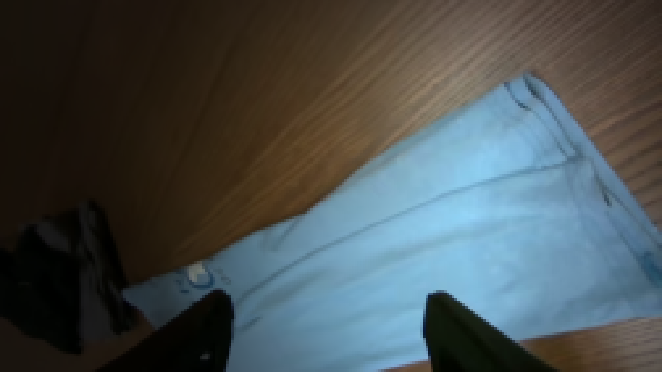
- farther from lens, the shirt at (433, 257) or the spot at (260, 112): The spot at (260, 112)
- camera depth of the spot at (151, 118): 49 cm
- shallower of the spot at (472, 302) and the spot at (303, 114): The spot at (472, 302)
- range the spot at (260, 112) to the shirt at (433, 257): 24 cm
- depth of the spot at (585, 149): 23 cm
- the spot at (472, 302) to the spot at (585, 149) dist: 15 cm
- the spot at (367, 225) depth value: 34 cm
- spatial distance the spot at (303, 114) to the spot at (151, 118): 28 cm
